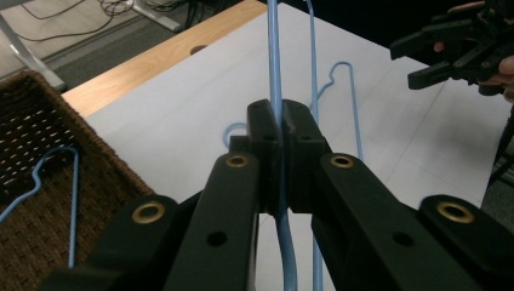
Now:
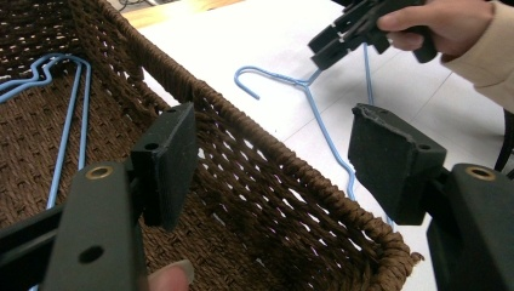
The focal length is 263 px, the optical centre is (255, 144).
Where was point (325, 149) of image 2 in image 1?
hidden
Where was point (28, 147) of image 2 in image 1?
[42, 255]
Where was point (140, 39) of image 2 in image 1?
[124, 171]
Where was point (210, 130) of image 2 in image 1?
hidden
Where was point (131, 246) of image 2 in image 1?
on the gripper
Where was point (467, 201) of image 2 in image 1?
on the gripper
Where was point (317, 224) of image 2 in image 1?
out of view
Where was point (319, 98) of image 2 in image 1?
hidden
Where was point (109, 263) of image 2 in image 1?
on the gripper
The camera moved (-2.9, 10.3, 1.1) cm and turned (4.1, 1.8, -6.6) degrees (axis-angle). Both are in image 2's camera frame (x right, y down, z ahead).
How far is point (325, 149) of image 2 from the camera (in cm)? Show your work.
Same point in image 1: hidden, so can't triangulate
Depth by eye ~ 30.0 cm
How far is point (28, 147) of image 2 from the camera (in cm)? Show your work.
Same point in image 1: (42, 255)
Lens distortion: small
With the camera's turn undone = (42, 255) rotated by (-4.1, -1.8, 6.6) degrees = (8, 254)
Parallax in y = 254 - 147 = 107 px
Pixels from centre = 254 - 144 = 110 px
Depth = (focal length * move down - pixels from centre * move ahead) / parallax = (263 * 10.3 - 110 * 1.1) / 107 = (2708.9 - 121) / 107 = 2587.9 / 107 = 24.2 cm
